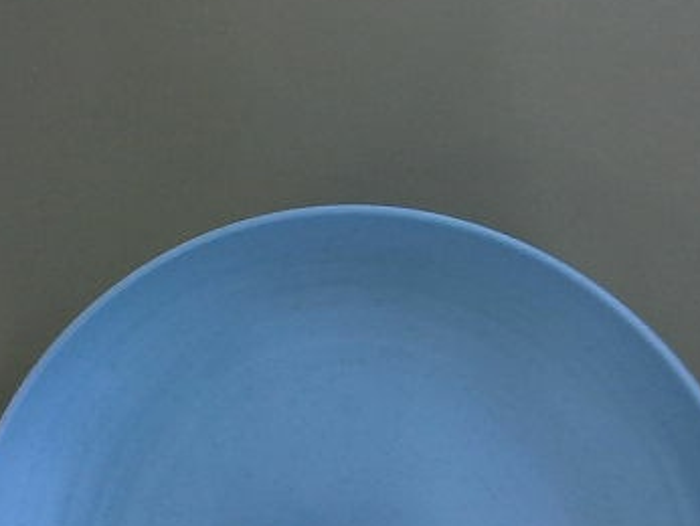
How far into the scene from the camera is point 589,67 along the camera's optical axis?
0.942 feet

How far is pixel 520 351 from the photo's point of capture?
0.895 ft

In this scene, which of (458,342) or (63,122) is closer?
(458,342)

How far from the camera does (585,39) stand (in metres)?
0.288

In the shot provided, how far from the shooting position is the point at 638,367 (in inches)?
10.26

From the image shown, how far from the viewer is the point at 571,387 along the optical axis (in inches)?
10.66

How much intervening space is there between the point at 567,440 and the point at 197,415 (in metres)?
0.108

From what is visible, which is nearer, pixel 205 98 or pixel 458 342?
pixel 458 342

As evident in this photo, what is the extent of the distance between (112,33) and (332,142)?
0.083 meters

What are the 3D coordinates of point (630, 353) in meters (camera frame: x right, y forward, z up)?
(0.076, 0.260, -0.024)

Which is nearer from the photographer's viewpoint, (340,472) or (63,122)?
(340,472)

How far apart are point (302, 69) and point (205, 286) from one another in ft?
0.253

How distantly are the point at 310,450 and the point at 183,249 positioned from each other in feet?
0.233

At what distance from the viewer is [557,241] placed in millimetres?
284

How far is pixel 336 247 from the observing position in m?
0.269

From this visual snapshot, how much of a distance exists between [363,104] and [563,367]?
100 mm

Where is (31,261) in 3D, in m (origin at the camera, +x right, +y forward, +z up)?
(-0.103, 0.298, 0.000)

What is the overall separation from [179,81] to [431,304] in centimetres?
10.9

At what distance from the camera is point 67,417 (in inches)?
10.84

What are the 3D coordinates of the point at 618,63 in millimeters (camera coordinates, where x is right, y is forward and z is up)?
(82, 287, 61)

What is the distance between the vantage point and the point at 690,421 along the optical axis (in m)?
0.257
